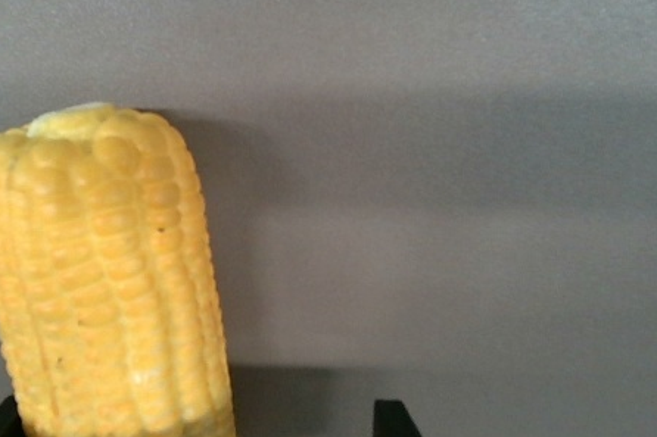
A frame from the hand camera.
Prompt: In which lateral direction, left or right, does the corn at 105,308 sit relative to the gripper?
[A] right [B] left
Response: [B]

